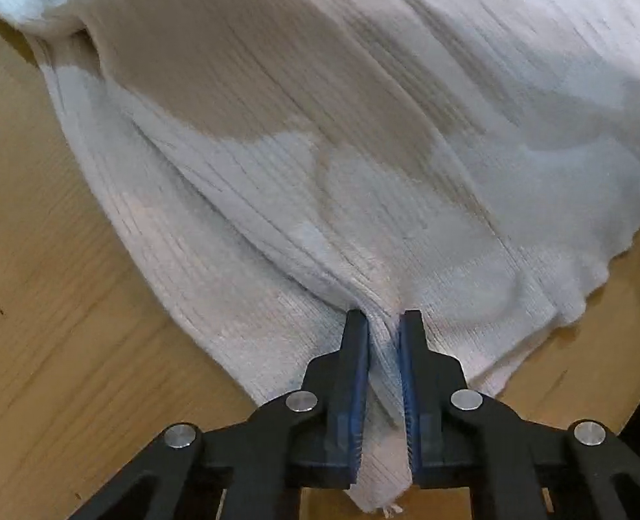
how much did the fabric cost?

can't tell from the photo

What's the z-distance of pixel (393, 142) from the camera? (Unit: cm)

15.0

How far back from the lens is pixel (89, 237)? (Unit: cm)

14.7

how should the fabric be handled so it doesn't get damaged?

grip it gently and lift it slowly so the knit doesn't snag or stretch.

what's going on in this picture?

a black two-fingered gripper is closing around a pinched fold of pale ribbed fabric lying on a wooden surface.

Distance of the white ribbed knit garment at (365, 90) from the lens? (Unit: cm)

15.0

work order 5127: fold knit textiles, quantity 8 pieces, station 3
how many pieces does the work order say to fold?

the work order says to fold 8 pieces.

